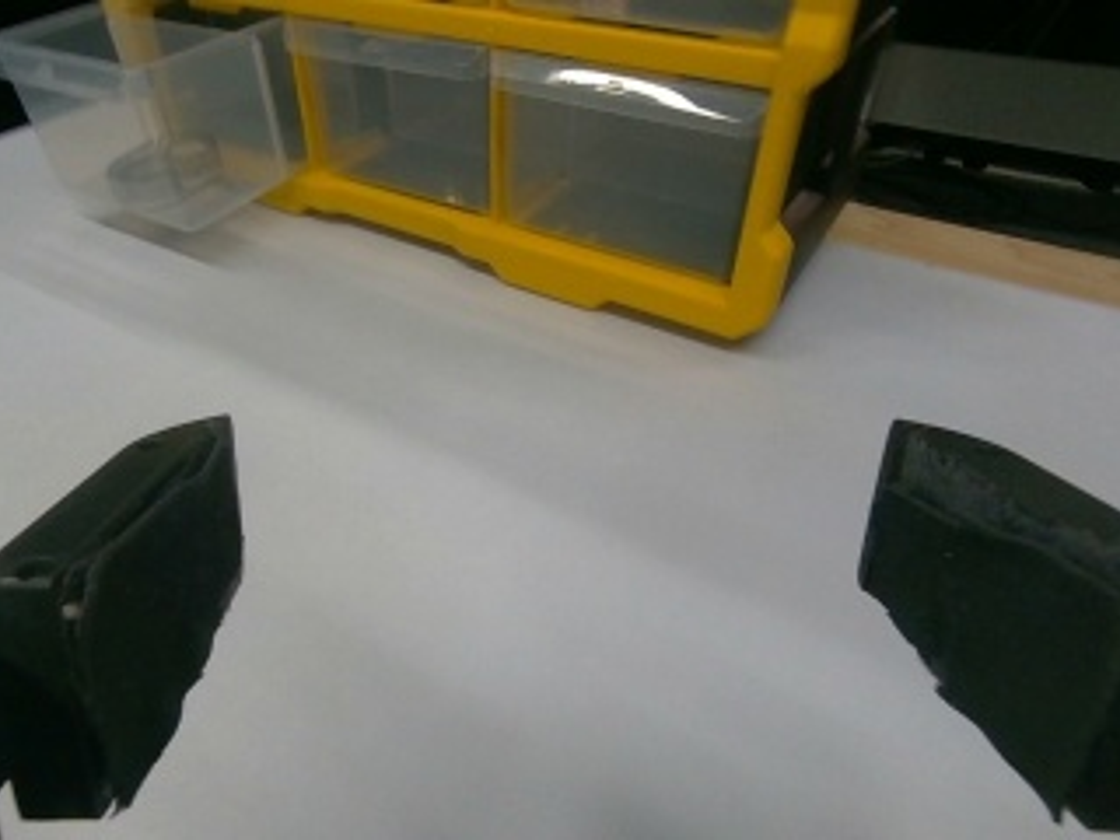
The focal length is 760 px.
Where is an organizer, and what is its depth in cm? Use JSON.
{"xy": [607, 141], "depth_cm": 31.6}
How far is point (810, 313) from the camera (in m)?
0.354
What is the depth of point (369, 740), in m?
0.205
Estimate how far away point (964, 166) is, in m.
1.627
